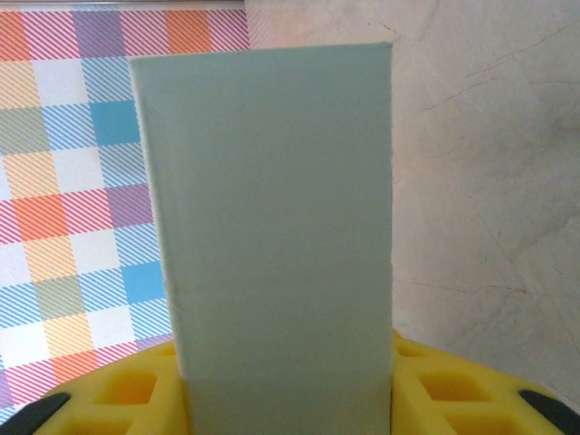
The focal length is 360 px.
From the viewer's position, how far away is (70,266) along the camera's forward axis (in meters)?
0.761

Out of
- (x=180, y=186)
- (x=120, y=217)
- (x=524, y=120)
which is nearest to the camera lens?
(x=180, y=186)

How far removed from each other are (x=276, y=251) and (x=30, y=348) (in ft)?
3.079

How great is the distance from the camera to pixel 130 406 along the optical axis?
6.0cm

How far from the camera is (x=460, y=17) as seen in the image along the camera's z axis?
195mm

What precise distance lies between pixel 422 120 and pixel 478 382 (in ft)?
0.683

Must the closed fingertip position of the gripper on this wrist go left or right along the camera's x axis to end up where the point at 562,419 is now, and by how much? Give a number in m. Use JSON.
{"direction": "right", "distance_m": 0.041}

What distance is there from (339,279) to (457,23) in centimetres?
19.9

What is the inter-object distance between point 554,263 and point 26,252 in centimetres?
88.2

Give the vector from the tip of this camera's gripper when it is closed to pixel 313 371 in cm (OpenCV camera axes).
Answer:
(0.4, -0.5, -2.4)

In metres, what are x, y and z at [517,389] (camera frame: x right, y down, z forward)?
(0.041, 0.030, 0.063)

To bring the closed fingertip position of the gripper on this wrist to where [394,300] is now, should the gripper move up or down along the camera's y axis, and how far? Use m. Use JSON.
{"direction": "down", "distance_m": 0.037}

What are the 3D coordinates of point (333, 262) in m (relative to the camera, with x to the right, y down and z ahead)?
(0.008, 0.008, 0.064)

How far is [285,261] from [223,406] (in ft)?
0.107

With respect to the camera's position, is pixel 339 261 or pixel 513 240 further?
pixel 513 240

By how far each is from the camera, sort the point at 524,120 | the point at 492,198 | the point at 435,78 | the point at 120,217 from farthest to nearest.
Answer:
the point at 120,217 > the point at 435,78 > the point at 492,198 > the point at 524,120

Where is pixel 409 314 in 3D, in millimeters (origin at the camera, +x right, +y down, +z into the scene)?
(103, 80, 295)

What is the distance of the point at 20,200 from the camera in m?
0.721

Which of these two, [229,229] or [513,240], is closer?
[229,229]

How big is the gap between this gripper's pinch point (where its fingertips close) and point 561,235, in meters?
0.142

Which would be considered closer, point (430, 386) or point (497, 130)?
point (430, 386)

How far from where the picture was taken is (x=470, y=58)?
0.631ft

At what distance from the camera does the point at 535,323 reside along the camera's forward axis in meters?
0.179

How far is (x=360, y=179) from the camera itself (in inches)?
2.41

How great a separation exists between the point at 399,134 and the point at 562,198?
13.1 cm

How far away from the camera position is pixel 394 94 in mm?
266

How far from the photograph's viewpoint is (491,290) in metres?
0.204
